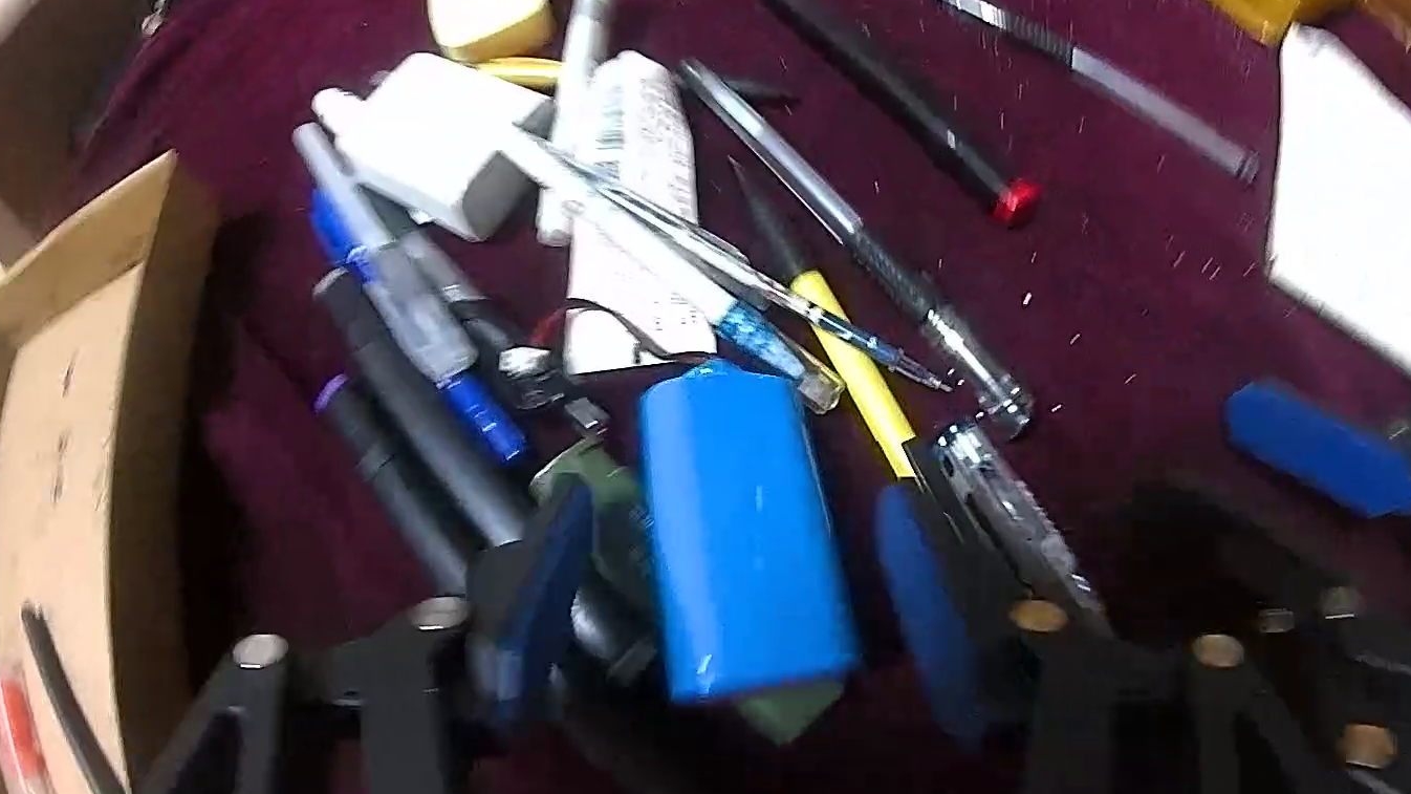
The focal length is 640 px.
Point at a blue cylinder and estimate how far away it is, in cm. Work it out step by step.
Location: (742, 531)
Opposite edges: (652, 542), (826, 509)
Apparent size = √((826 - 652)² + (542 - 509)²) = 177 px
Physical size ≈ 3.4 cm
Depth = focal length · physical size / apparent size = 640 · 3.4 / 177 = 12.3 cm
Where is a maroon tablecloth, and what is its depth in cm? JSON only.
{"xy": [1114, 269], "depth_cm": 16.3}
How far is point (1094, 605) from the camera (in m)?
0.115
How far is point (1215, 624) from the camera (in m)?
0.111
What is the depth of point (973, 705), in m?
0.062
